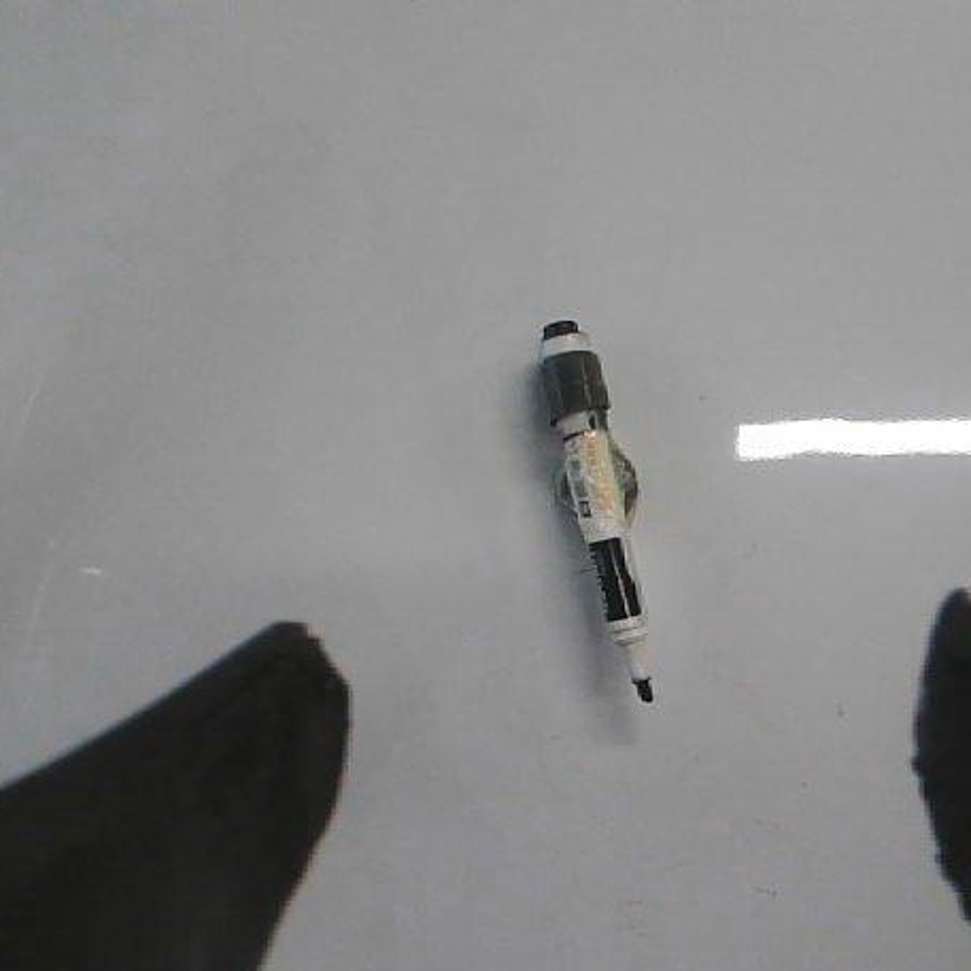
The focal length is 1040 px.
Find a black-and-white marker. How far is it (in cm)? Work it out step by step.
Pixel: (600, 513)
Endpoints: (548, 326), (645, 641)
Span in the image = √((645 − 548)² + (641 − 326)²) = 330 px
Physical span ≈ 11.8 cm
Distance from the camera = focal length × physical span ÷ span in the image = 1040 × 11.8 ÷ 330 = 37.2 cm
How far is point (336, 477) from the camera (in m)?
0.404
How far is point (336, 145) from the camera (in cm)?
41.0
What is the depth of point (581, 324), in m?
0.402
